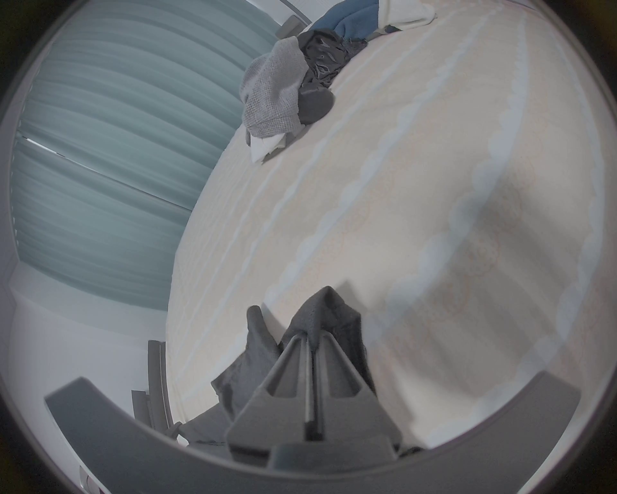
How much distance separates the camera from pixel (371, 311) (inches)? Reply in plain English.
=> The camera sees pixel (371, 311) at a depth of 4 inches.
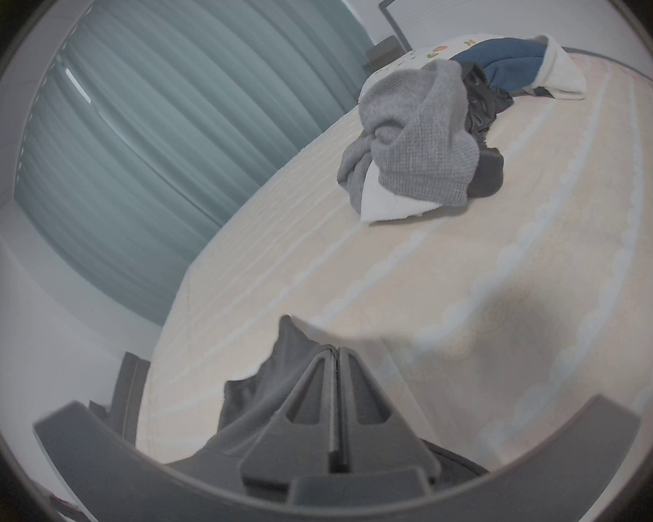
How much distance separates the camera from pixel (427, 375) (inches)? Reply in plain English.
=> The camera sees pixel (427, 375) at a depth of 4 inches.
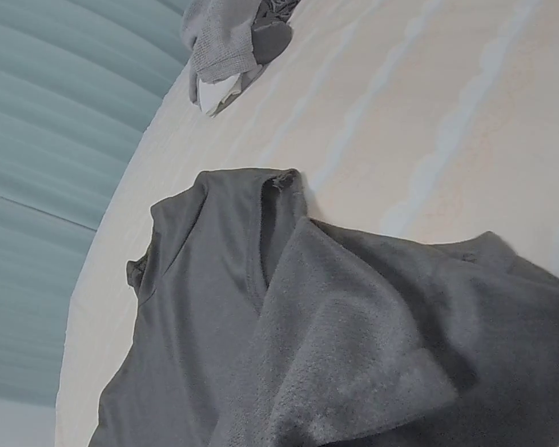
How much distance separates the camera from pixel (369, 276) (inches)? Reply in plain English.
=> The camera sees pixel (369, 276) at a depth of 5 inches.
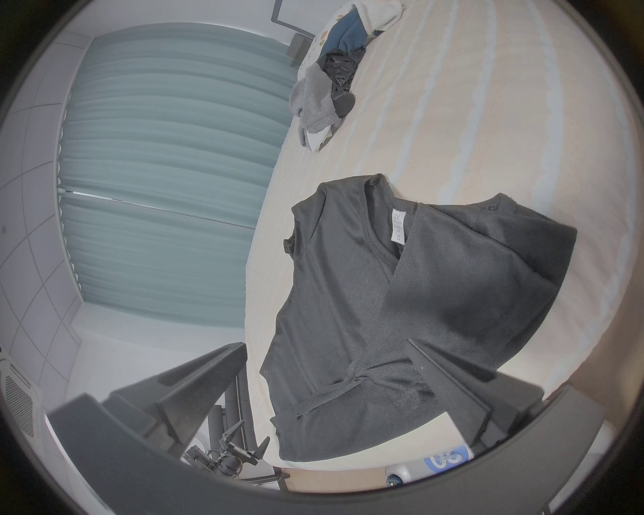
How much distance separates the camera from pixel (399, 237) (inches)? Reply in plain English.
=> The camera sees pixel (399, 237) at a depth of 6 inches.
